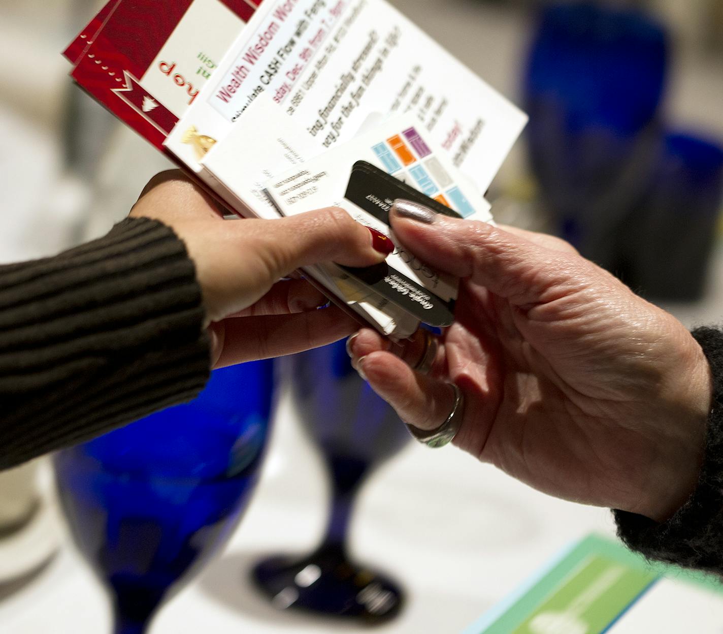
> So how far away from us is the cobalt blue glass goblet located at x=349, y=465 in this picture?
About 23.6 in.
